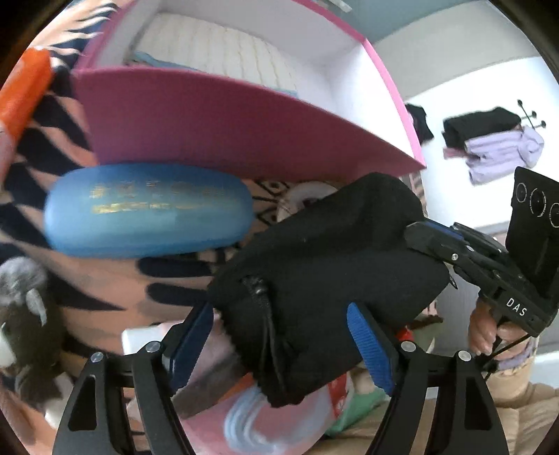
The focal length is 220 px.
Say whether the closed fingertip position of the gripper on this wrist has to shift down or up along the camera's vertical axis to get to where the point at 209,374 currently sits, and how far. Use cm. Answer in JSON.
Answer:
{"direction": "down", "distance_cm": 3.4}

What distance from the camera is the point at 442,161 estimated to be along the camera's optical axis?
1147mm

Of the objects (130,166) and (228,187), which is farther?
(228,187)

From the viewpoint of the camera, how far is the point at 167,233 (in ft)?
0.349

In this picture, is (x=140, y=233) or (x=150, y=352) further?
(x=140, y=233)

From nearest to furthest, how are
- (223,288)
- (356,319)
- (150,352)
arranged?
(150,352)
(356,319)
(223,288)

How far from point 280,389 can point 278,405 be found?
0.53 inches

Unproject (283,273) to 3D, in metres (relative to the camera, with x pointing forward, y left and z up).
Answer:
(0.120, -0.002, -0.015)

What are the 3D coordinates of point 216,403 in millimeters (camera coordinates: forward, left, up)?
(94, 36, -88)

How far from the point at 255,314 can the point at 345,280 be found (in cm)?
5.4

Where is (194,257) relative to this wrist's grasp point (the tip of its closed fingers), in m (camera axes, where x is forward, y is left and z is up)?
(0.008, 0.059, 0.027)

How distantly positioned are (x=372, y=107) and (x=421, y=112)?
1569 millimetres

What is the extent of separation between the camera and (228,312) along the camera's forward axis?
0.380 ft

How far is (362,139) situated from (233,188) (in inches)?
3.50

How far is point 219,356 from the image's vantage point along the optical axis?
10.6 cm

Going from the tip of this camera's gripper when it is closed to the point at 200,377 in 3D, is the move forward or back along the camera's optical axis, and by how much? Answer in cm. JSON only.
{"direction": "back", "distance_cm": 3.7}

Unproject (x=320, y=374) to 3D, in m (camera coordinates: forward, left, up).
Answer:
(0.102, -0.022, -0.070)

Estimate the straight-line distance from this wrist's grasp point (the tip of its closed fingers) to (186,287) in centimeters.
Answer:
6.5

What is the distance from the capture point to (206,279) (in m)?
0.143

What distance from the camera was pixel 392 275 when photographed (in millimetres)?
116

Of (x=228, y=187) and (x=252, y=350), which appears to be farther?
(x=228, y=187)

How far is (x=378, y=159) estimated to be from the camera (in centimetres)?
14.8

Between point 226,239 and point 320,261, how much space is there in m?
0.061

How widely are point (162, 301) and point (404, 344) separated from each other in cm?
14.3

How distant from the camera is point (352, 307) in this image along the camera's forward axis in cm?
10.1

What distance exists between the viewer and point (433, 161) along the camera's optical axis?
47.62 inches

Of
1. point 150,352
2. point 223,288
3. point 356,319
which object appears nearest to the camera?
point 150,352
